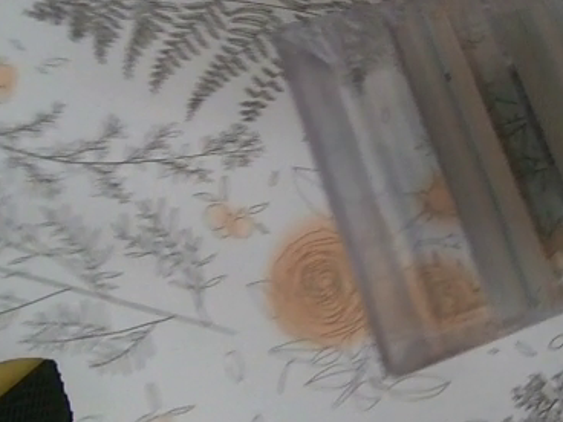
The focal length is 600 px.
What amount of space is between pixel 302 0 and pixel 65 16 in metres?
0.097

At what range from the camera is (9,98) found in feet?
0.807

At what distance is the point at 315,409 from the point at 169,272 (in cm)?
7.2

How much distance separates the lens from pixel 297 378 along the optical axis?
0.220 metres

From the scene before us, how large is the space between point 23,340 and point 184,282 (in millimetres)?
62

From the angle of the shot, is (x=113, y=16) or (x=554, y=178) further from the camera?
(x=113, y=16)

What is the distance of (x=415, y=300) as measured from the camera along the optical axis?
0.218 meters

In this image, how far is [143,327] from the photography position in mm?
229

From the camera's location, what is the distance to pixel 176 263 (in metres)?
0.230

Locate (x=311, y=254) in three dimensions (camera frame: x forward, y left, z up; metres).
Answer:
(0.224, -0.012, -0.016)

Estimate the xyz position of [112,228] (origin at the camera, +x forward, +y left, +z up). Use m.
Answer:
(0.234, 0.063, -0.006)

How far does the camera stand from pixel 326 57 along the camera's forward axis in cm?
23.3

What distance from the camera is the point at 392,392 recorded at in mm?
215

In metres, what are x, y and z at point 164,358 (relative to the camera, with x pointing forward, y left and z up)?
(0.226, 0.041, -0.053)

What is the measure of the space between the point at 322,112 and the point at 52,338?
129 mm

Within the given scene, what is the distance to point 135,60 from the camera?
0.242 metres

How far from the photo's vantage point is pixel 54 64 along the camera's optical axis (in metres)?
0.246

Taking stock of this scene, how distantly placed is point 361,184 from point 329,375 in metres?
0.070

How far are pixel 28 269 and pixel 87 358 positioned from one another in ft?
0.132

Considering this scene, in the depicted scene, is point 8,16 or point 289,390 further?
point 8,16
